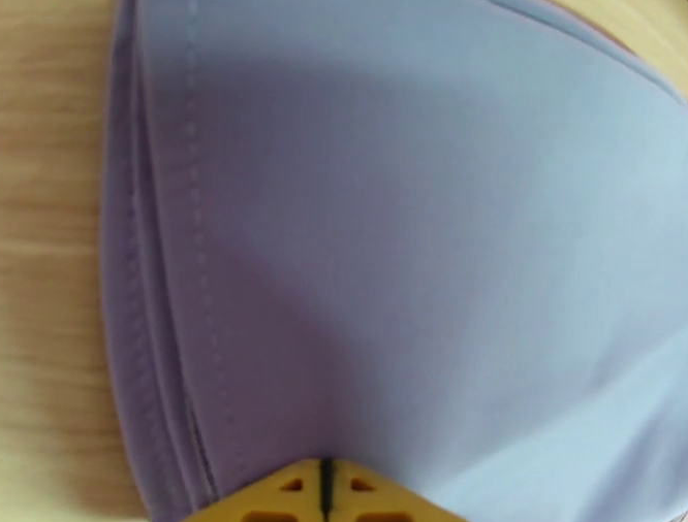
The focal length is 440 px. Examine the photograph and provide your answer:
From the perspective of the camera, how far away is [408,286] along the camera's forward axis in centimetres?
8.8

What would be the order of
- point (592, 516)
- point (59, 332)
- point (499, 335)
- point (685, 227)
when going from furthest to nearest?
1. point (592, 516)
2. point (685, 227)
3. point (499, 335)
4. point (59, 332)

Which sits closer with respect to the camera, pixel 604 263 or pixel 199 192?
pixel 199 192

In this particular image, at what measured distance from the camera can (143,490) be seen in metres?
0.078

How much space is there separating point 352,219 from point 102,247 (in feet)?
0.150

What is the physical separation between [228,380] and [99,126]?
52mm

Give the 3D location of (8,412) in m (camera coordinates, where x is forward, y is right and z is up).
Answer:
(0.064, -0.069, -0.031)

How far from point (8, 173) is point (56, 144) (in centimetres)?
1.1

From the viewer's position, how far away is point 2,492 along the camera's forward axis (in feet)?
0.214

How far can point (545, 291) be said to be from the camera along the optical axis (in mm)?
103

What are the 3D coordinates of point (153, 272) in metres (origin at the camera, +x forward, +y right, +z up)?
(0.070, -0.033, -0.002)

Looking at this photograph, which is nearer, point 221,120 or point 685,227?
point 221,120

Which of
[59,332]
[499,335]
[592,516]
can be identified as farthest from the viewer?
[592,516]

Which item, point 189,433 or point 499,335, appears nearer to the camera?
point 189,433

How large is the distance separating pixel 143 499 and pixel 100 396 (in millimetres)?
28

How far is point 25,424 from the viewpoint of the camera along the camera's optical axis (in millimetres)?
66

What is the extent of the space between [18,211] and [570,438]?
169 mm

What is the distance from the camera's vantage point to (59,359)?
2.63 inches

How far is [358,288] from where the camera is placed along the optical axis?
0.084 metres

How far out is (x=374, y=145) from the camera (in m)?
0.080

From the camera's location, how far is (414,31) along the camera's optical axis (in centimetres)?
7.7

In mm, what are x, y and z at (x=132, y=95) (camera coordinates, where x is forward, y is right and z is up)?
(62, -35, 28)

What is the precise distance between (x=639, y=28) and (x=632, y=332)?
4.29 inches
